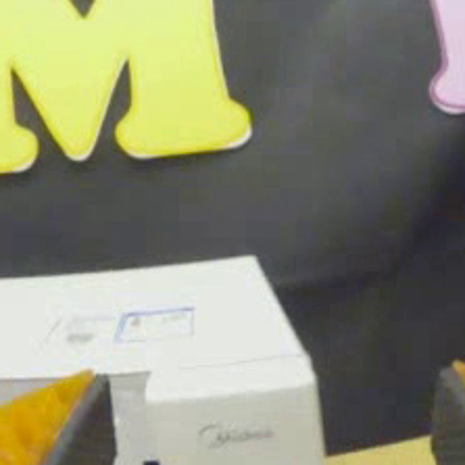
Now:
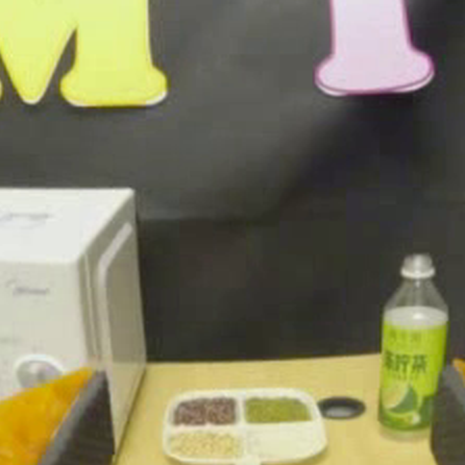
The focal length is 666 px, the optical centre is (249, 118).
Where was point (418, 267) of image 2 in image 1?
out of view
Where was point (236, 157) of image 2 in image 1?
[352, 201]
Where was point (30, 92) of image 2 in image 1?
[76, 145]
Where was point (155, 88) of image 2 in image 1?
[236, 126]
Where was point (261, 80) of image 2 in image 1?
[363, 105]
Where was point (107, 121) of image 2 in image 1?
[180, 173]
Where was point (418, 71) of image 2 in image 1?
out of view
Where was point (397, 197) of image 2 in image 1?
out of view
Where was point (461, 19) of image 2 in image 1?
out of view
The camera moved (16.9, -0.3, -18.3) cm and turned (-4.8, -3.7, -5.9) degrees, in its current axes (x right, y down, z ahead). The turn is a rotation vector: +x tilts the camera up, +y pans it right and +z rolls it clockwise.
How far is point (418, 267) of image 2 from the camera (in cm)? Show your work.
Same point in image 1: out of view, so can't triangulate
Depth ≈ 59.1 cm
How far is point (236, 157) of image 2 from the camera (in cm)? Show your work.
Same point in image 1: (352, 201)
Lens distortion: too large to triangulate
Depth ≈ 90.5 cm
